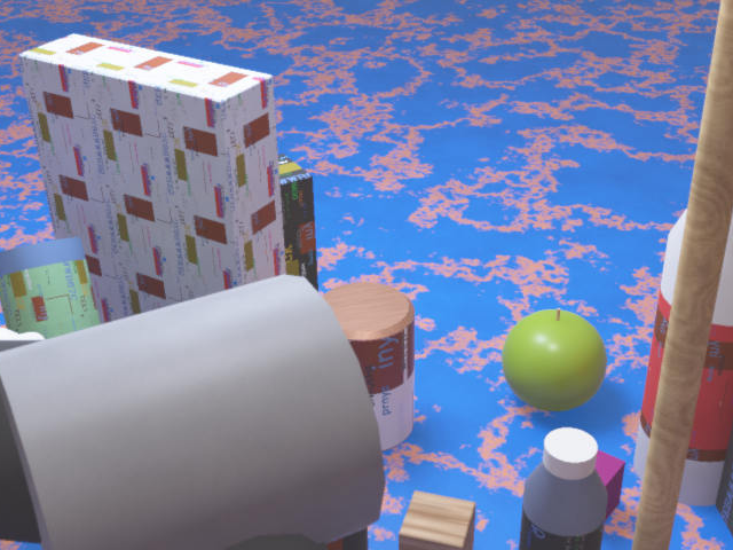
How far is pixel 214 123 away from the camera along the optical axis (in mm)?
610

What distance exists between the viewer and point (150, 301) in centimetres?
72.5

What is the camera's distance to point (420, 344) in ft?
2.867

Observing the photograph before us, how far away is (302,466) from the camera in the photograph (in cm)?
32.4

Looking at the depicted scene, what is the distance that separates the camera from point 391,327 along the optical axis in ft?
2.302

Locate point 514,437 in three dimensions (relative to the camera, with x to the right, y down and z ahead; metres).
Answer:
(0.112, 0.123, 0.767)

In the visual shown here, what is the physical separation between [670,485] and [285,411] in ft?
0.868

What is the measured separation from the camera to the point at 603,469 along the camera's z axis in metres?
0.678

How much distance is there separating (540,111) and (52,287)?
0.828m

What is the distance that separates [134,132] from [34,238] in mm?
445

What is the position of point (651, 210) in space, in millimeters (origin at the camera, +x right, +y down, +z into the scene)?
(304, -69, 1079)

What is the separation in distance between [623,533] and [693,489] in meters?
0.059

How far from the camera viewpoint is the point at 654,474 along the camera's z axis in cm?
50.8

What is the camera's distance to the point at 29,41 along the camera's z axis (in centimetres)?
161.1

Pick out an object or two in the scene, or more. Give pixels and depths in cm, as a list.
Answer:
- box (157, 170): 65.7 cm
- cube (438, 524): 63.5 cm
- bottle (565, 496): 57.7 cm
